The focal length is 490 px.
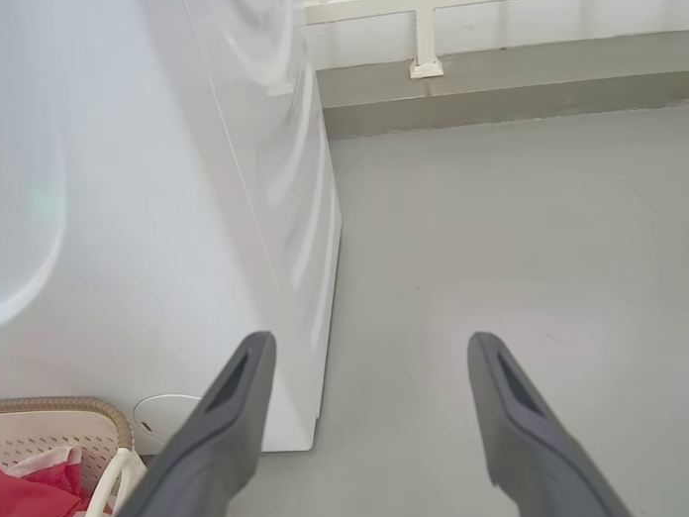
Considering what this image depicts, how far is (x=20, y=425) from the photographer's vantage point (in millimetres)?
431

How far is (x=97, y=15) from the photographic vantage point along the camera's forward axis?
21.8cm

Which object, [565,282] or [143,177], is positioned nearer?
[143,177]

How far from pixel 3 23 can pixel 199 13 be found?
0.096m

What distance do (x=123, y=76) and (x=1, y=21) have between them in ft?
0.229

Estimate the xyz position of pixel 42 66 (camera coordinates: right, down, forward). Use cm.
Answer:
(-14.8, -9.4, 23.9)

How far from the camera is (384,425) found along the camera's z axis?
487 mm

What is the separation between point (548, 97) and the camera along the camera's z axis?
0.904 metres

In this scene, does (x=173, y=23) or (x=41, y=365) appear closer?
(x=173, y=23)

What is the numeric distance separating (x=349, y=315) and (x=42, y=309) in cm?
34.4

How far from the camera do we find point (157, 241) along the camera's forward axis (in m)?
0.300

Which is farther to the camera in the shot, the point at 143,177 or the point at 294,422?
the point at 294,422

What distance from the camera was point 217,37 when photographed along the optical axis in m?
0.290

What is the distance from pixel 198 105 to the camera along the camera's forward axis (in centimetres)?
26.4

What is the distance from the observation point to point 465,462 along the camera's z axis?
0.443m

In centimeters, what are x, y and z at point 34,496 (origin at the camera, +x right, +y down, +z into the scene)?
(-24.9, 19.1, 38.7)

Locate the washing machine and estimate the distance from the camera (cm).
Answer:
[138,160], 26.5 cm

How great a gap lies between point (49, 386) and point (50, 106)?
262mm
